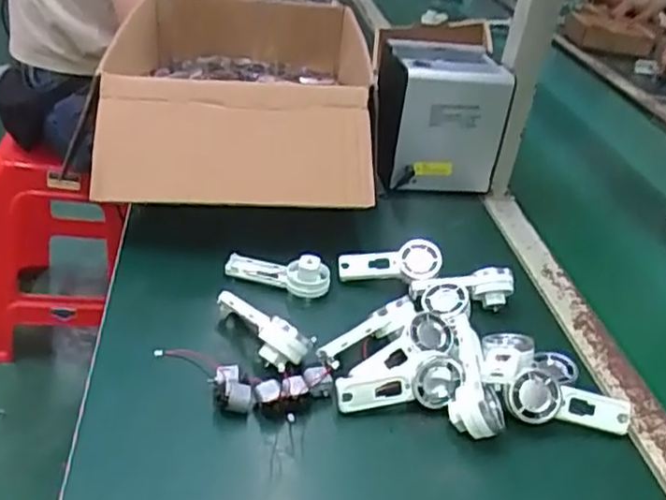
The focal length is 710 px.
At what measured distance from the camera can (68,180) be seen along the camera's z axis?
1.33 metres

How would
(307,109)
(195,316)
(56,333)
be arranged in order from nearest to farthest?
(195,316)
(307,109)
(56,333)

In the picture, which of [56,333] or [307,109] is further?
[56,333]

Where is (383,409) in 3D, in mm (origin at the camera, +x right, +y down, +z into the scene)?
(37, 117, 520)

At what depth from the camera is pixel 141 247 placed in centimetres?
66.6

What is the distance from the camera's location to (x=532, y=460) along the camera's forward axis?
501 mm

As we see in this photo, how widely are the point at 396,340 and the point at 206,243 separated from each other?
0.724 feet

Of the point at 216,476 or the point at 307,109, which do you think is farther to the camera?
the point at 307,109

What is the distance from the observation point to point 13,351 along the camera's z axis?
5.006 ft

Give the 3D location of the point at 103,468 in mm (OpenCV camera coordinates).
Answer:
(-146, 139, 450)

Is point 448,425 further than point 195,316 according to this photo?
No

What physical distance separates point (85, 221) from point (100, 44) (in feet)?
1.93

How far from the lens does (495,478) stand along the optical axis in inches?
18.97

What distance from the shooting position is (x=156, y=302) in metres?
0.63

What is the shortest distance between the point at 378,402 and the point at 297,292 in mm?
149

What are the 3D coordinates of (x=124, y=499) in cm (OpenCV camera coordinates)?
(-12.8, 15.3, 43.6)

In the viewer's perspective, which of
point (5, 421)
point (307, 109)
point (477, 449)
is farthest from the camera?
point (5, 421)

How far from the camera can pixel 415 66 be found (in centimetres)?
79.3

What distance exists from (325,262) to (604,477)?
28.6cm

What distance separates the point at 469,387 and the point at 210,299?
250 millimetres

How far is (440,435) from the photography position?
512 mm

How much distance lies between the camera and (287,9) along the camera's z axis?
94.0 cm

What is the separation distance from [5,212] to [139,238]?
90.6cm
